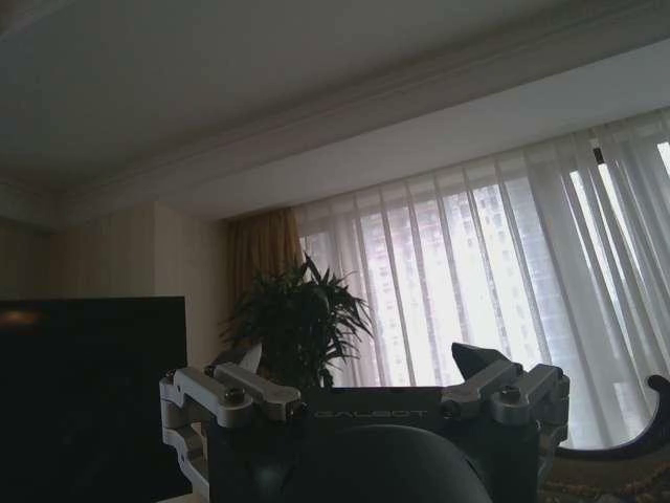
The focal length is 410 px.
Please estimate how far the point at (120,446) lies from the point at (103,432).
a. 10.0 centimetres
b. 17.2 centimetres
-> a. 10.0 centimetres
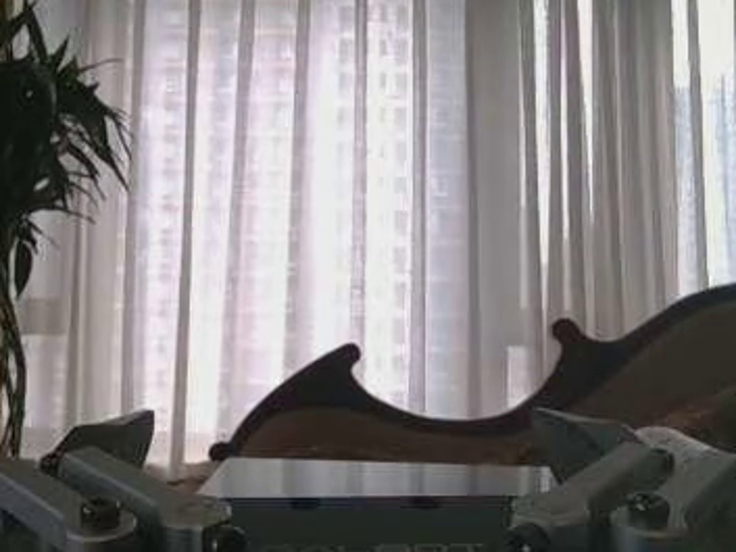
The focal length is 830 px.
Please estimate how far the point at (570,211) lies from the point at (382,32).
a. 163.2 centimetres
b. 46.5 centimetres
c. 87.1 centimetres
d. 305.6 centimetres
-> c. 87.1 centimetres
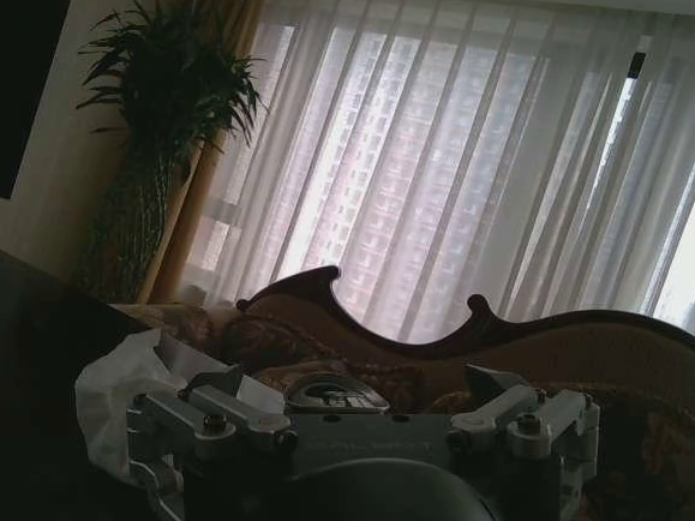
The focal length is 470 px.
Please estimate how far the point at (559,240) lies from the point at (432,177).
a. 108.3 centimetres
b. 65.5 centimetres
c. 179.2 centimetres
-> b. 65.5 centimetres
